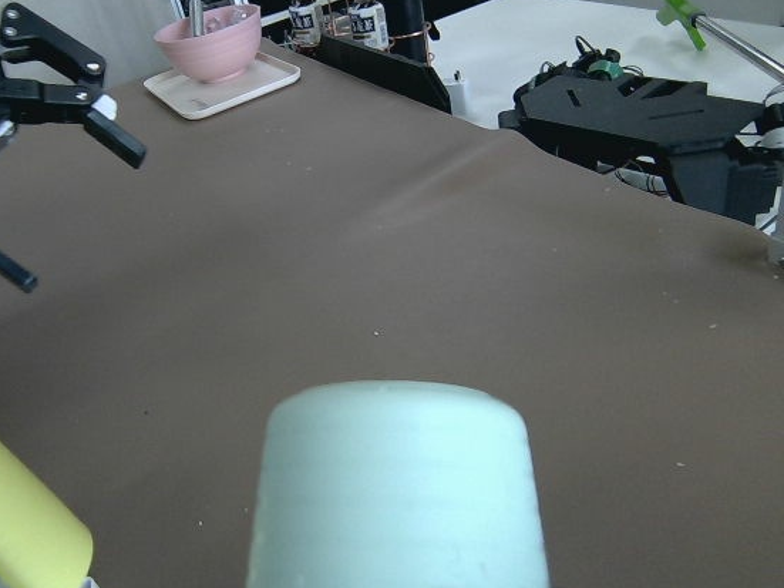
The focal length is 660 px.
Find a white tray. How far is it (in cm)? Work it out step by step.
Location: (194, 100)
Edge pixels: (161, 99), (300, 72)
Span in pixels = √((300 - 161)² + (99 - 72)²) = 142 px
True span ≈ 25.6 cm
Depth = focal length · true span / span in pixels = 660 · 25.6 / 142 = 119.0 cm
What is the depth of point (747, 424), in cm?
38.9
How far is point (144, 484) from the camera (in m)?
0.454
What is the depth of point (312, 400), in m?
0.162
